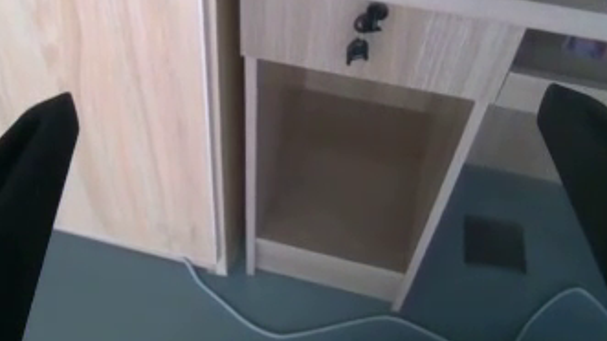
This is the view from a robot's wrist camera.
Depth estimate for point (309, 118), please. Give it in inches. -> 42.9
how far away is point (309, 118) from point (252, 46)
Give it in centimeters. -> 46.6
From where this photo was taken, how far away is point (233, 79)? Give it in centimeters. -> 70.9
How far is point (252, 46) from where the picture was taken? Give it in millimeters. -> 629
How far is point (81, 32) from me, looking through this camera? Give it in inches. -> 25.0
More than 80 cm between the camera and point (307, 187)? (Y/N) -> Y
